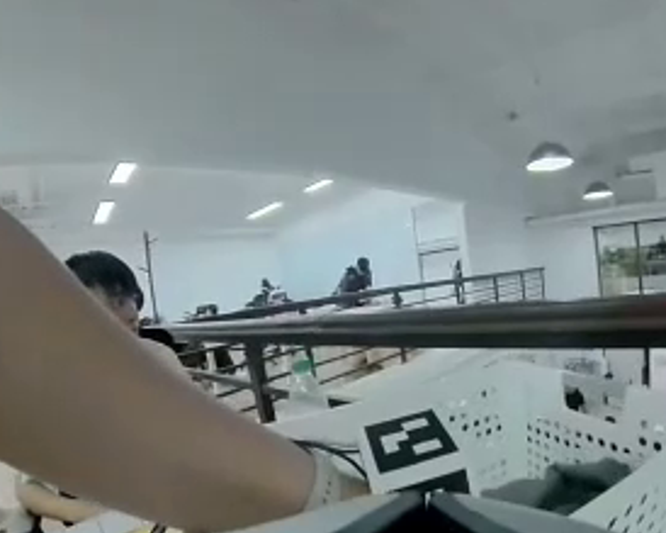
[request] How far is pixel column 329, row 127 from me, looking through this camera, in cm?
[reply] Estimated at 364.4 cm.
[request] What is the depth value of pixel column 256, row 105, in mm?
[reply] That's 3182 mm.
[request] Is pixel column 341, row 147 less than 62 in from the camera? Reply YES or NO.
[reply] NO
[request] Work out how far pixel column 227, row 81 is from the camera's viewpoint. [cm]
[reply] Pixel column 227, row 81 sits about 298.9 cm away.
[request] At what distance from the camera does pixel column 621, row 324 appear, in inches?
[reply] Approximately 16.2 in.
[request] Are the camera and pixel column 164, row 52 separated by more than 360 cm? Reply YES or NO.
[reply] NO
